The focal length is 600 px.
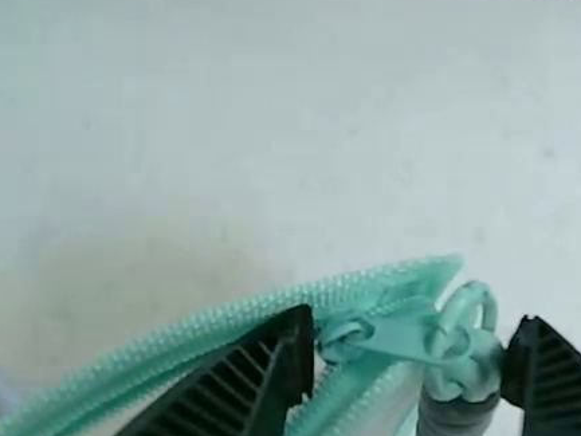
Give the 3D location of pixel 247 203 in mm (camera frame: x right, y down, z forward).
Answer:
(-23, -8, 333)

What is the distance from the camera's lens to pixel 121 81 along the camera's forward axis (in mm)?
369

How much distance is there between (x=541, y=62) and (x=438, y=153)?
8.7 cm

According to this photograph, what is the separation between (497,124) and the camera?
336 millimetres

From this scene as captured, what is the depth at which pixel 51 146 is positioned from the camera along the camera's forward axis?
0.358m

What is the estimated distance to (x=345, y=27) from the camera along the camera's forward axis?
1.206ft

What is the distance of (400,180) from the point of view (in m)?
0.330

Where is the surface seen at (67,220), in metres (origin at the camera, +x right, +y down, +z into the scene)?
(-0.119, 0.002, 0.340)

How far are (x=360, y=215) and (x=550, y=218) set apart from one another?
10.3 cm

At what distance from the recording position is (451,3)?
367mm

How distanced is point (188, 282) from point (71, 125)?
0.388 feet

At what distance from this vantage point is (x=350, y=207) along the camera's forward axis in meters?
0.327

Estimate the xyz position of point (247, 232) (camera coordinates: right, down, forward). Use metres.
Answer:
(-0.023, 0.008, 0.328)

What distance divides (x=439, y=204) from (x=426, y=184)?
1.4 cm

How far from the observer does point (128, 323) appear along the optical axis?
31.6 cm

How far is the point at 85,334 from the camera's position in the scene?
317 mm

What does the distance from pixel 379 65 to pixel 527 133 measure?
95 mm

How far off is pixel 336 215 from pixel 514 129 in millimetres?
113
